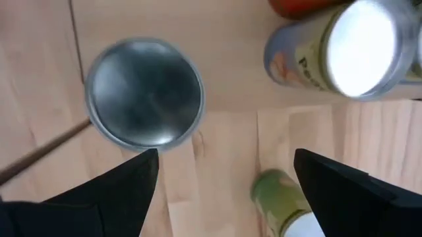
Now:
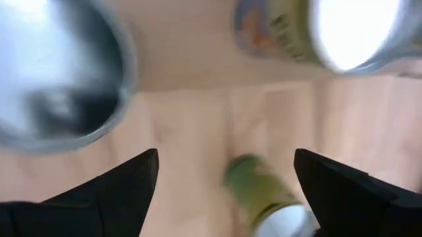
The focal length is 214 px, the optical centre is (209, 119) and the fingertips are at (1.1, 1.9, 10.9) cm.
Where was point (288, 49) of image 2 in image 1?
[309, 80]
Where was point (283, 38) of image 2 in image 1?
[305, 73]
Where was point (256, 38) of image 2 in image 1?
[283, 73]
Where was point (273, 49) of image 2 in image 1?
[298, 80]
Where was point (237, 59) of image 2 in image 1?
[267, 87]
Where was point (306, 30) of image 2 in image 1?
[322, 68]
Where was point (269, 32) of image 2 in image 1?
[294, 69]
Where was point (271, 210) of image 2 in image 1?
[293, 218]
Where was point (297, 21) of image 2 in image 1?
[316, 62]
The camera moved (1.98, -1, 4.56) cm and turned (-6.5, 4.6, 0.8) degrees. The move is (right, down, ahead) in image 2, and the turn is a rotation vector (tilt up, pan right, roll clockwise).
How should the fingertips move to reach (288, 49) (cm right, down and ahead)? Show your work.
Same point in image 1: (309, 80)
Lens distortion: small
With the camera's turn undone = (309, 80) rotated by (6.5, -4.6, -0.8) degrees = (290, 55)
Shift in y = 55 - 49 = 6 px, too small to triangulate
Estimated depth ≈ 13.0 cm
Right of the camera = (x - centre x) · depth / focal length = (288 - 209) · 13.0 / 214 = 4.8 cm
Down from the camera = (y - centre y) · depth / focal length = (49 - 119) · 13.0 / 214 = -4.3 cm
From the fingertips = (right, down, depth) - fingertips = (4.8, -4.3, 13.0) - (1.1, 1.9, 10.9) = (3.7, -6.2, 2.1) cm
If I closed now, would that point be between the fingertips? no
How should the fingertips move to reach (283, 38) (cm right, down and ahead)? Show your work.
Same point in image 1: (305, 73)
Lens distortion: small, but the shift is too small to rely on once the turn is undone
Estimated depth ≈ 12.6 cm
Right of the camera = (x - centre x) · depth / focal length = (283 - 209) · 12.6 / 214 = 4.4 cm
Down from the camera = (y - centre y) · depth / focal length = (38 - 119) · 12.6 / 214 = -4.8 cm
From the fingertips = (right, down, depth) - fingertips = (4.4, -4.8, 12.6) - (1.1, 1.9, 10.9) = (3.3, -6.7, 1.7) cm
If I closed now, would that point be between the fingertips? no
